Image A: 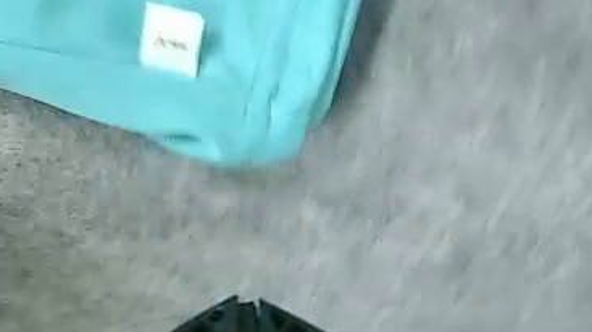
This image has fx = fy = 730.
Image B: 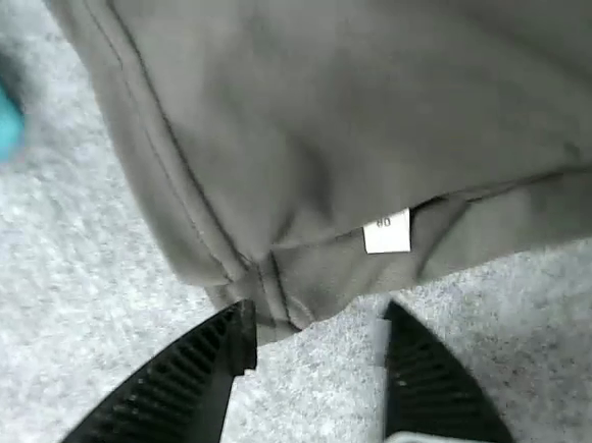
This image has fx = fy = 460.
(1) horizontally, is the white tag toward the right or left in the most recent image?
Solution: Right.
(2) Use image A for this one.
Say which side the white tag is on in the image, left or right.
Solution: Left.
